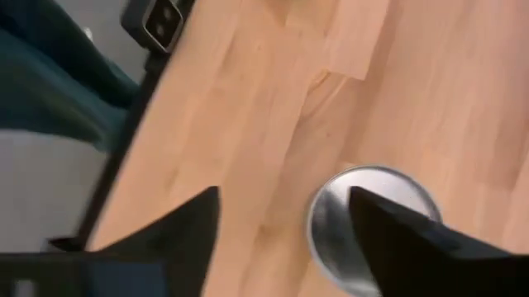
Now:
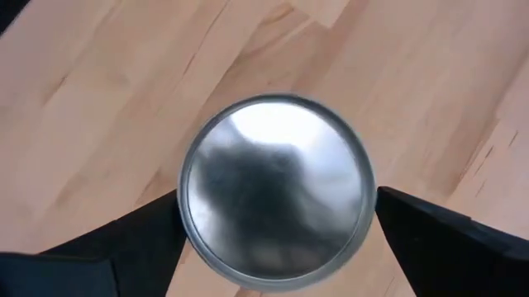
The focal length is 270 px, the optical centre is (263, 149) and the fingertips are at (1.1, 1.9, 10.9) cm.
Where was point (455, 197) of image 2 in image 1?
[518, 189]
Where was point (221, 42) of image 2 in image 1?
[282, 114]
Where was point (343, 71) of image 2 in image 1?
[385, 110]
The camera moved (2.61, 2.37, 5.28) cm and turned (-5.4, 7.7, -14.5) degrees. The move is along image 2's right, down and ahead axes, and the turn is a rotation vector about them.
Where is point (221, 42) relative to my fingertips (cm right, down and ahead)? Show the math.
Match in image 1: (282, 114)
Lens distortion: small
With the camera's turn undone = (282, 114) rotated by (5.4, -7.7, 14.5) degrees = (258, 89)
Parallax in y = 89 - 42 = 47 px
Pixels from centre = 89 - 149 = -60 px
Depth = (focal length * move down - pixels from centre * move ahead) / parallax = (270 * 2.37 - (-60) * 5.28) / 47 = (639.9 - (-316.8)) / 47 = 956.7 / 47 = 20.4 cm
Right of the camera = (x - centre x) * depth / focal length = (221 - 263) * 20.4 / 270 = -3.2 cm
Down from the camera = (y - centre y) * depth / focal length = (42 - 149) * 20.4 / 270 = -8.1 cm
Offset = (right, down, depth) - fingertips = (-3.2, -8.1, 20.4) - (1.1, 1.9, 10.9) = (-4.3, -10.0, 9.5) cm
Between the fingers? no
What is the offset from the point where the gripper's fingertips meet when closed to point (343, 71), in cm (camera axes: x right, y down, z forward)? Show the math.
Match in image 1: (385, 110)
Lens distortion: small
With the camera's turn undone = (385, 110) rotated by (5.4, -7.7, 14.5) degrees = (354, 113)
Parallax in y = 113 - 71 = 42 px
Pixels from centre = 113 - 149 = -36 px
Depth = (focal length * move down - pixels from centre * move ahead) / parallax = (270 * 2.37 - (-36) * 5.28) / 42 = (639.9 - (-190.08)) / 42 = 829.98 / 42 = 19.8 cm
Right of the camera = (x - centre x) * depth / focal length = (343 - 263) * 19.8 / 270 = 5.9 cm
Down from the camera = (y - centre y) * depth / focal length = (71 - 149) * 19.8 / 270 = -5.7 cm
Offset = (right, down, depth) - fingertips = (5.9, -5.7, 19.8) - (1.1, 1.9, 10.9) = (4.8, -7.6, 8.9) cm
Between the fingers? no
